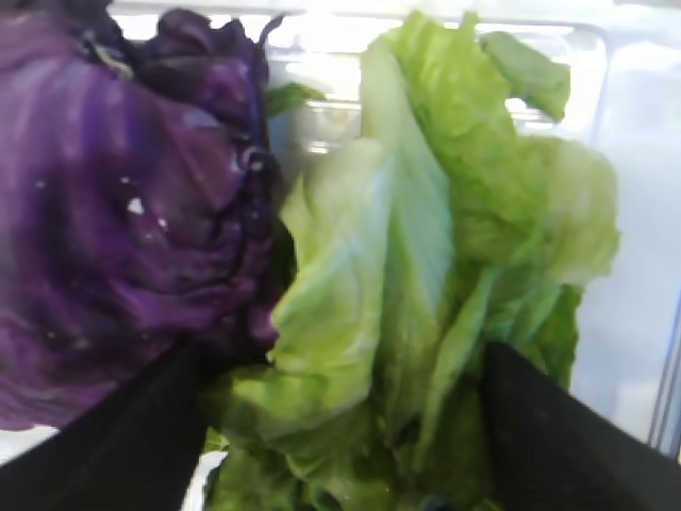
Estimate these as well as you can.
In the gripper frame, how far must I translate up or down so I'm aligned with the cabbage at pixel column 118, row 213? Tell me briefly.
Roughly 4.4 cm up.
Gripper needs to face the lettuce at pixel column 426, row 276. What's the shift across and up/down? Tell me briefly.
Move the gripper 1.6 cm to the right and 3.1 cm up.
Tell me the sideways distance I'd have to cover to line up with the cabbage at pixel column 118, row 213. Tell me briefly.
Probably 4.1 cm to the left.
